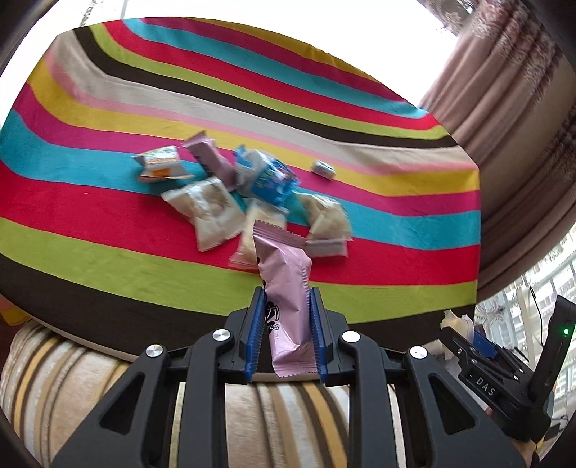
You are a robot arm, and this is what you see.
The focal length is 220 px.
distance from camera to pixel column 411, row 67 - 17.5 inches
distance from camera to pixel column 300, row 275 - 4.5 inches
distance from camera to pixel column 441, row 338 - 6.9 inches
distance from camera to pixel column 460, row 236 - 13.1 inches
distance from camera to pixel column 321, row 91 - 18.3 inches
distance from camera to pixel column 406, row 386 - 2.2 inches
